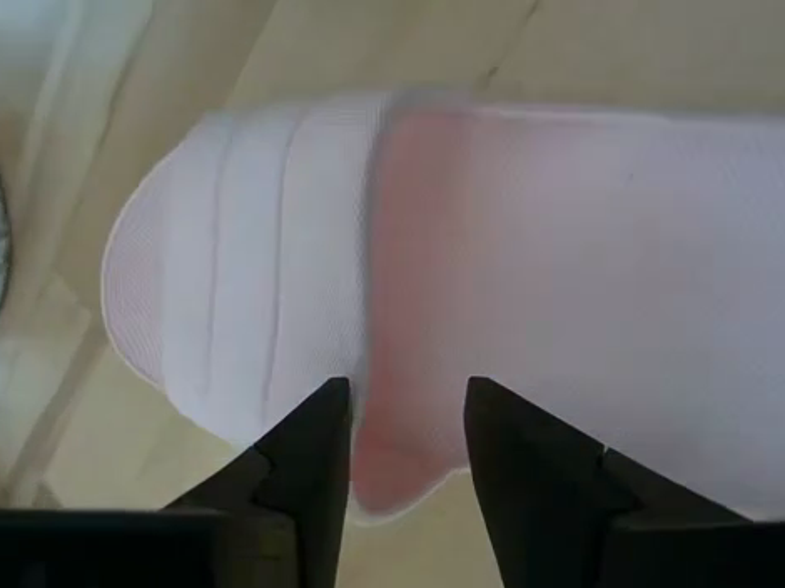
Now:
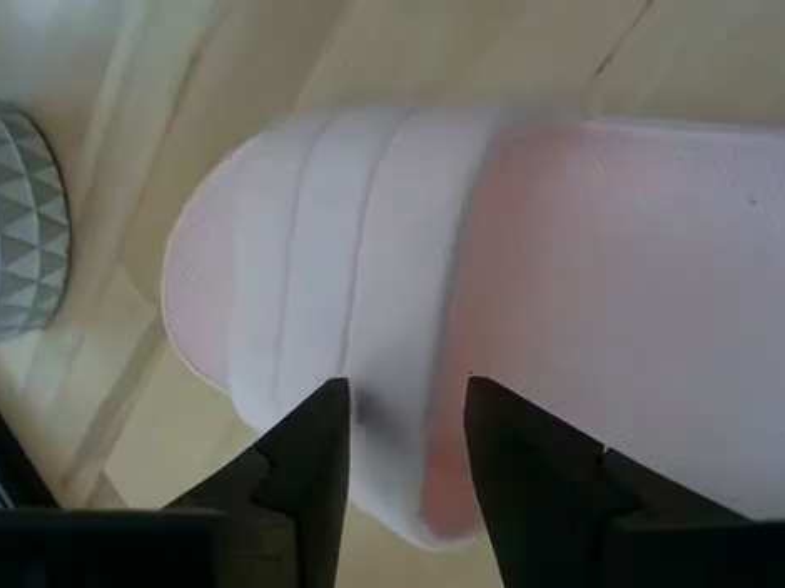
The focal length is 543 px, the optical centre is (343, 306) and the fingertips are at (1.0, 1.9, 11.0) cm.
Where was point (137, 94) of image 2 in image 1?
[74, 100]
